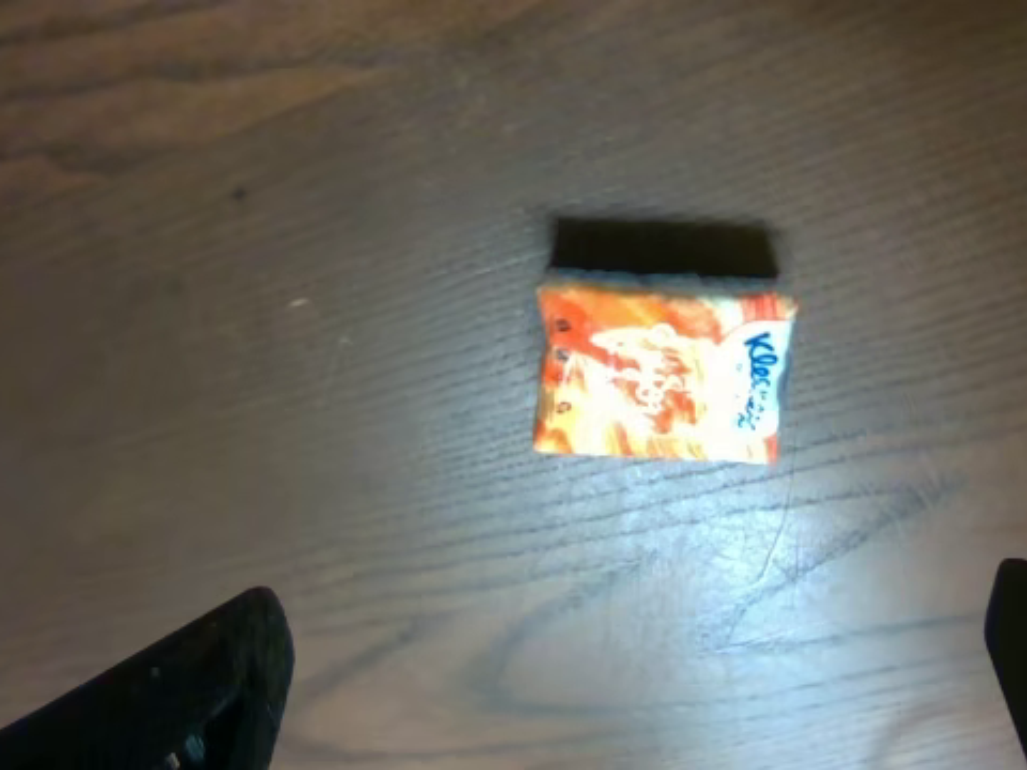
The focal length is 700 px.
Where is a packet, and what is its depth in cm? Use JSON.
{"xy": [666, 360], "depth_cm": 19.5}
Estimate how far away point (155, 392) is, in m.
0.230
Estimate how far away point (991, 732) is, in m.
0.285
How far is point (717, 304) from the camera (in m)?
0.191
